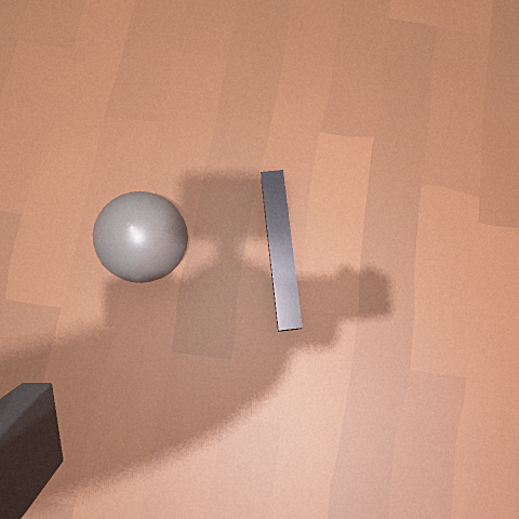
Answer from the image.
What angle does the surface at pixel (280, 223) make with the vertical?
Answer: about 90 deg
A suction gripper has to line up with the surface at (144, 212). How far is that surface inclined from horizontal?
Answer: about 24 deg
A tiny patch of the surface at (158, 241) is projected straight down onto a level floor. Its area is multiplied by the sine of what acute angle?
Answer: about 51 deg
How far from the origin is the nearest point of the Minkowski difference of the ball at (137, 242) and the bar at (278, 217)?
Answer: about 2.4 inches
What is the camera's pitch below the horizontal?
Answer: about 78 deg
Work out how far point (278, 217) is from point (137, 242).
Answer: about 4.3 inches
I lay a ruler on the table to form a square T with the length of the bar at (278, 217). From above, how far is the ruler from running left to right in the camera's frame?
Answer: about 3 deg
